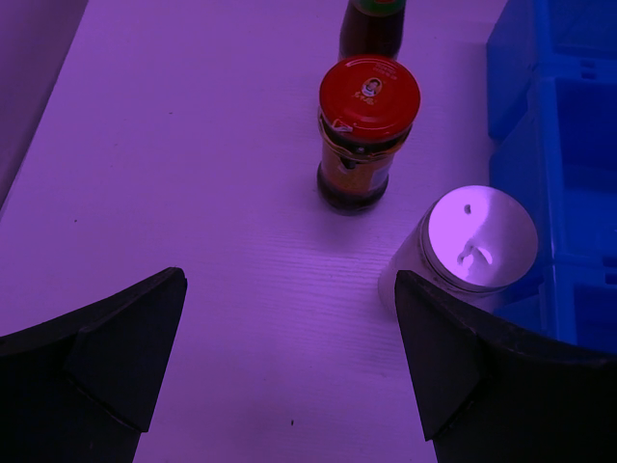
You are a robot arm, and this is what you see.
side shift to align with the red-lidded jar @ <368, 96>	4.7 centimeters to the right.
